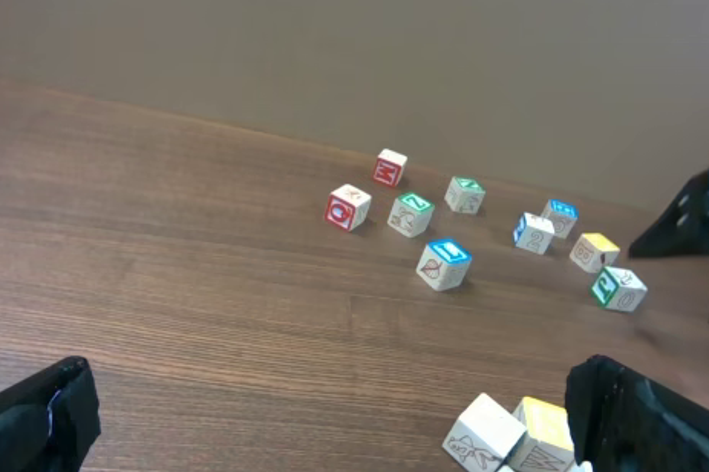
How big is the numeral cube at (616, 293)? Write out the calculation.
Real size ≈ 4.1 cm
Endpoints: (607, 308), (630, 272)
Size in pixels = √((630 - 607)² + (308 - 272)²) = 43 px
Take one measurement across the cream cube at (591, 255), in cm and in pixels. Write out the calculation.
Real size ≈ 3.9 cm
Endpoints: (582, 268), (605, 238)
Size in pixels = √((605 - 582)² + (268 - 238)²) = 38 px
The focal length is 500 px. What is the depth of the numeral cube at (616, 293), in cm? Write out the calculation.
Distance from the camera = focal length × real size / size in pixels = 500 × 4.1 / 43 = 47.7 cm
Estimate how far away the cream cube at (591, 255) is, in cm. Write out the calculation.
Distance from the camera = focal length × real size / size in pixels = 500 × 3.9 / 38 = 51.3 cm
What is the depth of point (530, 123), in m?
0.63
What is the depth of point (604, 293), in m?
0.46
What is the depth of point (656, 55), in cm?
59.6
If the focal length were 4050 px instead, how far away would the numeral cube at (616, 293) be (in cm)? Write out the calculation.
Distance from the camera = focal length × real size / size in pixels = 4050 × 4.1 / 43 = 386.2 cm
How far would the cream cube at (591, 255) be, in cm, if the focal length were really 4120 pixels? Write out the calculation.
Distance from the camera = focal length × real size / size in pixels = 4120 × 3.9 / 38 = 422.8 cm
